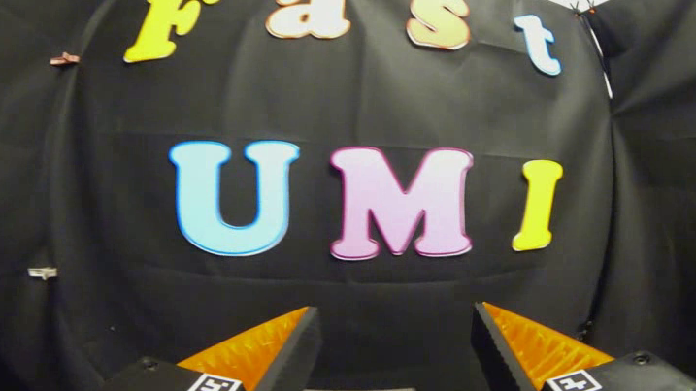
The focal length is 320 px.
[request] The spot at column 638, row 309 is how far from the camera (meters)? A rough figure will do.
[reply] approx. 0.64 m
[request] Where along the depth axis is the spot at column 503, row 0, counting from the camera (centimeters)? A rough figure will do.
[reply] approx. 80 cm
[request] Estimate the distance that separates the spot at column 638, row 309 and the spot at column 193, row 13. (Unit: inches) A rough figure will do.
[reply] approx. 68 in
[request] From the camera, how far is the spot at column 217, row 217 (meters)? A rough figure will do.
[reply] approx. 0.71 m
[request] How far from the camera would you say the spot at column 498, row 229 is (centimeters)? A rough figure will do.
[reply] approx. 79 cm
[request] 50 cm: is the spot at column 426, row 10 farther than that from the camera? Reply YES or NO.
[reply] YES
